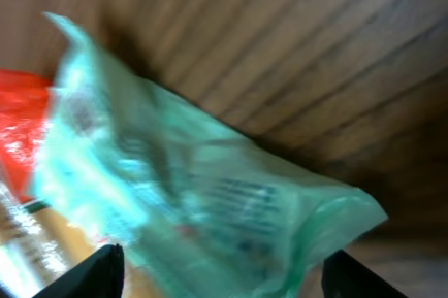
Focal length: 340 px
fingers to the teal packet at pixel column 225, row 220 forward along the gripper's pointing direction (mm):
17
